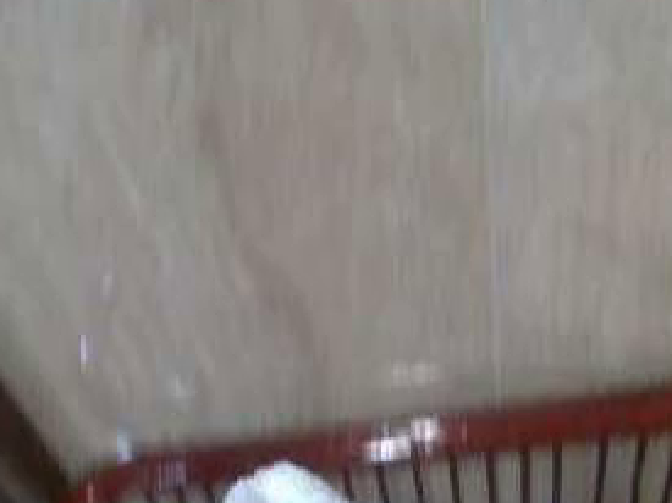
Point x=218, y=274: how much farther than point x=52, y=30 (inches)?

2.7

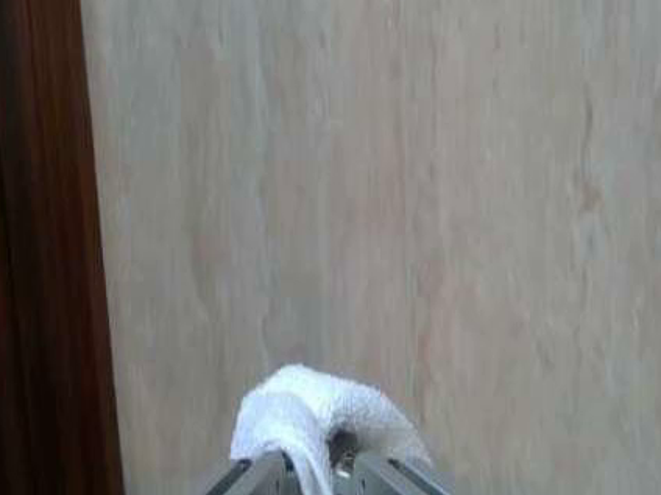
Point x=145, y=86: how much farther than the towel at pixel x=312, y=414 (inches)?

7.6

